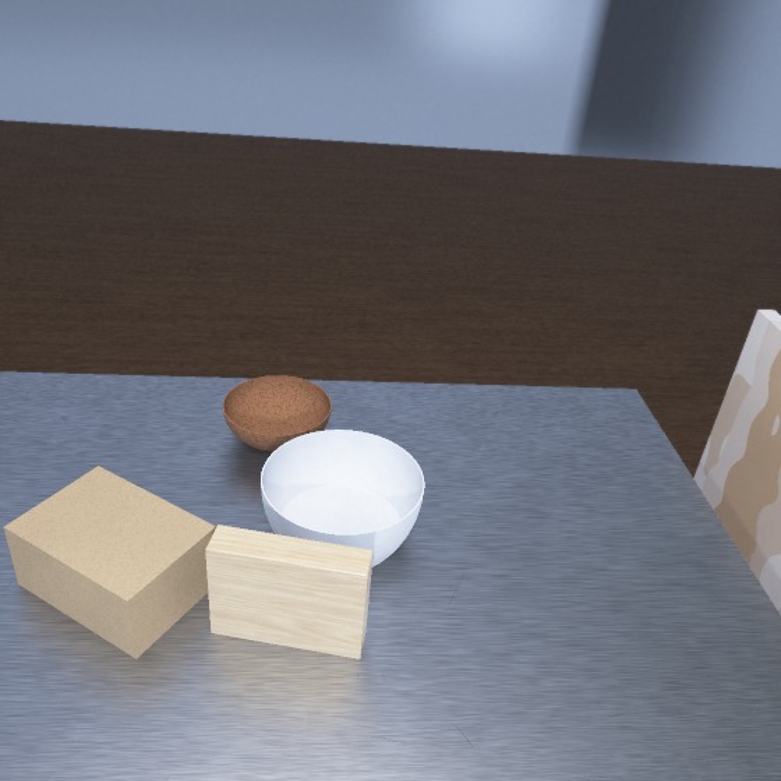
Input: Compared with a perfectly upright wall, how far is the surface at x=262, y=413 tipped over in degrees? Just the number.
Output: 53
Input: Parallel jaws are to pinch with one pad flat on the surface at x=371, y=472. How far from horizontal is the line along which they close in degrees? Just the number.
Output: 20
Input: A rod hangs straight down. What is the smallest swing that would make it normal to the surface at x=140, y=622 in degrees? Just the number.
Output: 90
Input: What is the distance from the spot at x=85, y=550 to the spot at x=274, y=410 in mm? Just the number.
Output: 281
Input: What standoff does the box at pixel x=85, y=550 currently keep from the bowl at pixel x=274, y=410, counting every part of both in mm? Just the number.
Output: 127
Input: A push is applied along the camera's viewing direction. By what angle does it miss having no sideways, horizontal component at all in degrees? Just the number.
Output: 57
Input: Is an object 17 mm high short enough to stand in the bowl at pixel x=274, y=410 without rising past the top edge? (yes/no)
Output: Yes
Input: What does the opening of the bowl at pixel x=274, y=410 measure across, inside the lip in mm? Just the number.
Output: 101
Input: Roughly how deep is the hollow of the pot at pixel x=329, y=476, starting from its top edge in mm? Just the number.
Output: 52
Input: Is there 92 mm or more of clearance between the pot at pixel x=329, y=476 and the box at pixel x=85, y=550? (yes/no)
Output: No
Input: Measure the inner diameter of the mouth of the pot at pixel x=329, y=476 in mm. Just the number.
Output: 131
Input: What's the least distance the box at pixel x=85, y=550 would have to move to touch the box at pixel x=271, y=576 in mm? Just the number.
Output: 18
